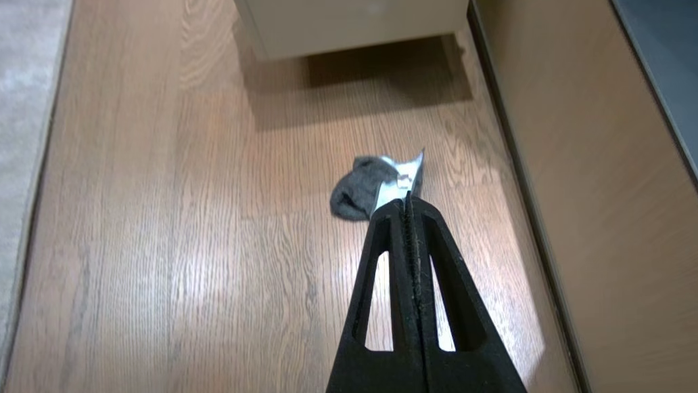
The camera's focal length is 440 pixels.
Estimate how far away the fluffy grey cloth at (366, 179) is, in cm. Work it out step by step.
True size: about 12.0 cm
Edge pixels: (342, 217), (380, 159)
Size in pixels = sqrt((380 - 342)^2 + (217 - 159)^2) = 69 px
Distance = focal length * true size / size in pixels = 440 * 12.0 / 69 = 76.5 cm
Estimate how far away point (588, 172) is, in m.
0.53
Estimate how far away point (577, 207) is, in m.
0.57
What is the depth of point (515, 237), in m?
0.72
